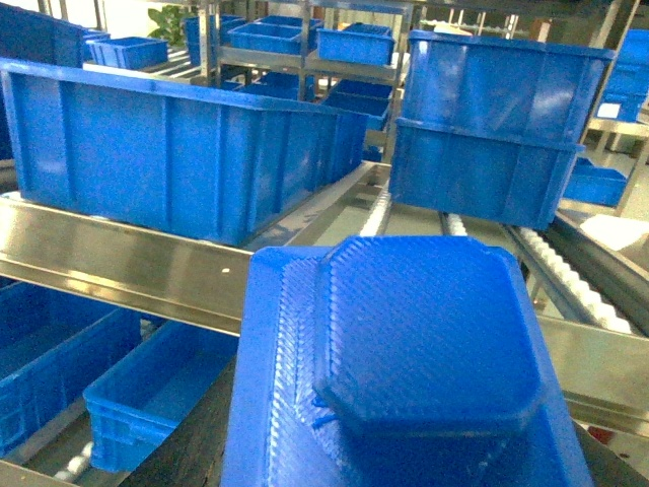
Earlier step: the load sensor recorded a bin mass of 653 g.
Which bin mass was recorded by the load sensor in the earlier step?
The load sensor recorded a bin mass of 653 g.

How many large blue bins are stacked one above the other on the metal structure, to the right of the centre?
Two bins

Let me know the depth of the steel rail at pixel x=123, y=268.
17.8 inches.

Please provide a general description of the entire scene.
The photo shows a metal rack or conveyor structure with rollers, holding many blue plastic bins on several levels. A blue object fills the lower centre of the foreground, close to the camera. More bins and shelving can be seen in the background, along with some green leaves at the upper left.

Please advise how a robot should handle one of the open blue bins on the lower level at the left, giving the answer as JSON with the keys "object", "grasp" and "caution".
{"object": "open blue bin on the lower level at the left", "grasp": "hold it firmly by the rim and keep it level", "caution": "draw it out slowly so that it does not strike the metal frame above"}

